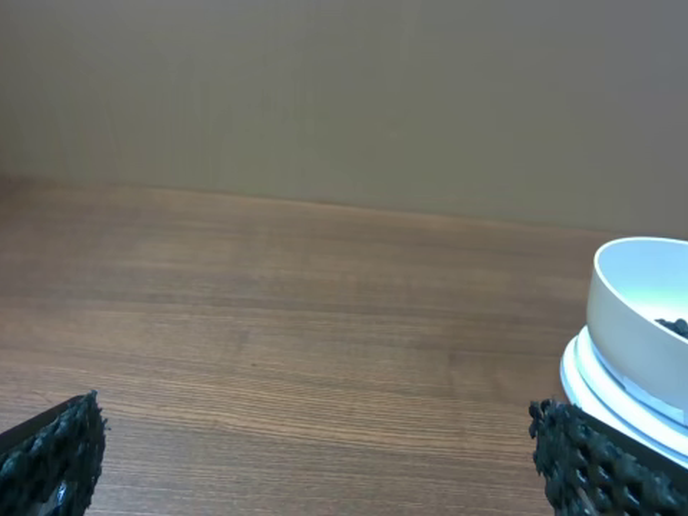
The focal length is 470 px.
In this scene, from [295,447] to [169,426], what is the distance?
0.08 meters

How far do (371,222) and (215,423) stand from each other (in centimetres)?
34.2

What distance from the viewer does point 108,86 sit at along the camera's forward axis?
22.01 inches

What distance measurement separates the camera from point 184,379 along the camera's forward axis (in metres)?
0.32

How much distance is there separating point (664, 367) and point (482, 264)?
26.1 cm

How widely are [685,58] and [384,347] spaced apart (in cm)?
48.5

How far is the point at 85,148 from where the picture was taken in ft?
1.96

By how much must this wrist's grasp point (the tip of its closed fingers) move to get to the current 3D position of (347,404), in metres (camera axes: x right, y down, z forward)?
(0.006, 0.067, 0.225)

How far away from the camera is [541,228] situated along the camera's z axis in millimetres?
614

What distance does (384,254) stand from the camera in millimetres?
511

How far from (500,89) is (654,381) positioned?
0.39 m

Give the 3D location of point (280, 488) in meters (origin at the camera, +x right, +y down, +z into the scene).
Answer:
(-0.036, 0.130, 0.261)

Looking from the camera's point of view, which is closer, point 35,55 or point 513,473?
point 513,473

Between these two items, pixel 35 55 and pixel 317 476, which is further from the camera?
pixel 35 55

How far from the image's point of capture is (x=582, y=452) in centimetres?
8.4

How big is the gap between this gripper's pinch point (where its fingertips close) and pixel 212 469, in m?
0.20

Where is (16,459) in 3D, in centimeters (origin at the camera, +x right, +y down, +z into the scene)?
(-4.9, 3.0, 6.8)

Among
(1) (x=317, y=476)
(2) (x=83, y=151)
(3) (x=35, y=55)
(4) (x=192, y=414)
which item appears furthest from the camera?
(2) (x=83, y=151)

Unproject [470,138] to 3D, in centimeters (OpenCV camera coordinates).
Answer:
(15.6, -14.8, 57.9)

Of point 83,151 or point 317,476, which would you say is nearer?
point 317,476

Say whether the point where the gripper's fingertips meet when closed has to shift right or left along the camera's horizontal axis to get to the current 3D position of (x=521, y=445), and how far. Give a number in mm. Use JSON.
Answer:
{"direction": "right", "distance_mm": 119}

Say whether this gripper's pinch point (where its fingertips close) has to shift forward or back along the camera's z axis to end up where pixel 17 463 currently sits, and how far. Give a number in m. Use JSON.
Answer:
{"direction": "back", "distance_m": 0.027}

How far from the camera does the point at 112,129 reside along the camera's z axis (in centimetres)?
58.4

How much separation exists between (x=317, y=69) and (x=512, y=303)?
341 mm

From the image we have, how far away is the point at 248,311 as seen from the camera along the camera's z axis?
0.40 m

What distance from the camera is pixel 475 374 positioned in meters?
0.36

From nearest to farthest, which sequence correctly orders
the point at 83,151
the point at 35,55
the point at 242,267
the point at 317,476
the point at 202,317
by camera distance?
1. the point at 317,476
2. the point at 202,317
3. the point at 242,267
4. the point at 35,55
5. the point at 83,151
